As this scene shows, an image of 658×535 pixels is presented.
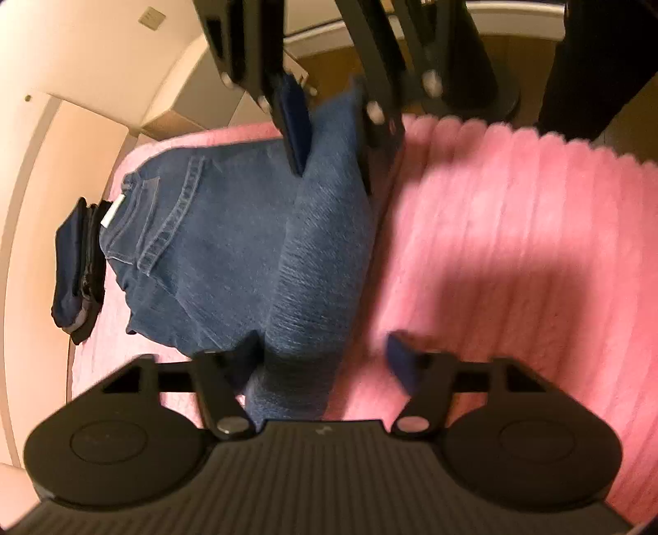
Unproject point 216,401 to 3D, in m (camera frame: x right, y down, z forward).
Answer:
(-0.029, 0.033, 0.072)

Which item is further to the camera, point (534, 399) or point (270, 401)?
point (270, 401)

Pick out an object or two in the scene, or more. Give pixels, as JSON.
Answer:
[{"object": "pink ribbed bedspread", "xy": [514, 247]}]

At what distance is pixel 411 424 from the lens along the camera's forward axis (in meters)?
0.06

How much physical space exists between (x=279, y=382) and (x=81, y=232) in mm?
806

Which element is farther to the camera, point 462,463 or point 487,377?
point 487,377

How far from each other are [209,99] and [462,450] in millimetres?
955

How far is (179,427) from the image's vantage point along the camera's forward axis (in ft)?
0.19

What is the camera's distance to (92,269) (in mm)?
558

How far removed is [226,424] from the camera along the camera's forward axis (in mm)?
63

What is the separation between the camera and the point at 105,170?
2.449ft

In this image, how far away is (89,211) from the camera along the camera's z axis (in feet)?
2.13

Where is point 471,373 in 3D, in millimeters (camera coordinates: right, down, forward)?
(45, 31, 86)

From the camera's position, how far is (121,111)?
77.2cm

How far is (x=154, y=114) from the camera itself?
0.74 m

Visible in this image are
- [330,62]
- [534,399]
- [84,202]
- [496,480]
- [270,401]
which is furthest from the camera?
[330,62]

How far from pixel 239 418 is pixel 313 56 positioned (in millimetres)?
1469

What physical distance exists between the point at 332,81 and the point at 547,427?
4.057 feet
